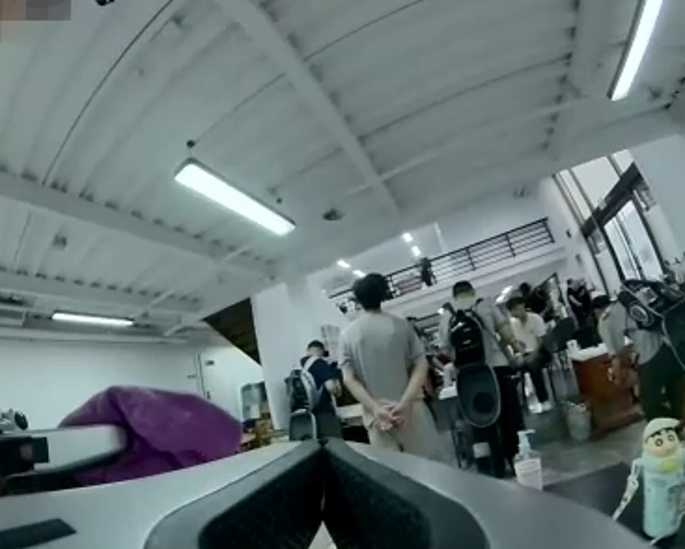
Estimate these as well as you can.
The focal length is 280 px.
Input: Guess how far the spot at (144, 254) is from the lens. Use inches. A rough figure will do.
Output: 107 in from the camera.
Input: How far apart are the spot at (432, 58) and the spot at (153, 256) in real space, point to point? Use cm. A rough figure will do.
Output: Roughly 318 cm.
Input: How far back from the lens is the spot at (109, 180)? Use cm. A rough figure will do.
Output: The depth is 172 cm.
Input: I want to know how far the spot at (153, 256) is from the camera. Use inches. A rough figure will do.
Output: Roughly 111 in.
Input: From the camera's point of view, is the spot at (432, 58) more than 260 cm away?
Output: No
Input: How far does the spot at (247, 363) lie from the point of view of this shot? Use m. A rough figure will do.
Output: Somewhere near 5.17 m.
